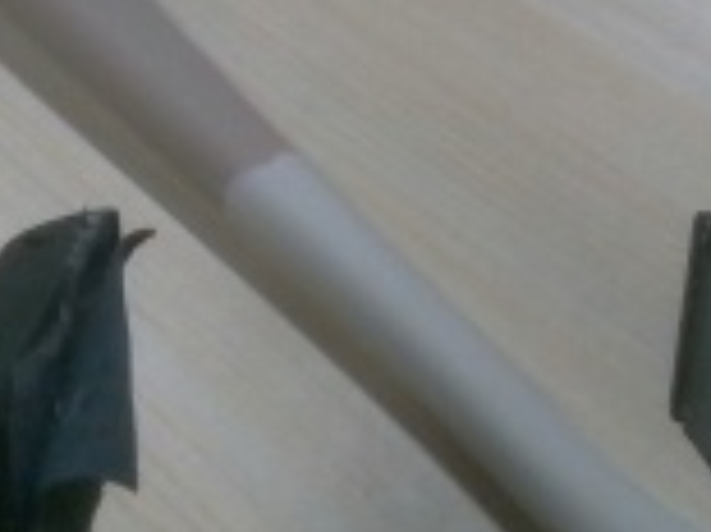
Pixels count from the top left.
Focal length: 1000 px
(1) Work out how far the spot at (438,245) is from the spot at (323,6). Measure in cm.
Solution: 5.5 cm
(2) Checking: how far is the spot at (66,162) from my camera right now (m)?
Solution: 0.166 m
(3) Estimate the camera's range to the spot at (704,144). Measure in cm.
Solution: 17.8 cm
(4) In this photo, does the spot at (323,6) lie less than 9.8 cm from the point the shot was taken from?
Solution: no
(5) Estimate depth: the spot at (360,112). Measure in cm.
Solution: 17.6 cm
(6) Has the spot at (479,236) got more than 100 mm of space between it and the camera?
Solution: yes
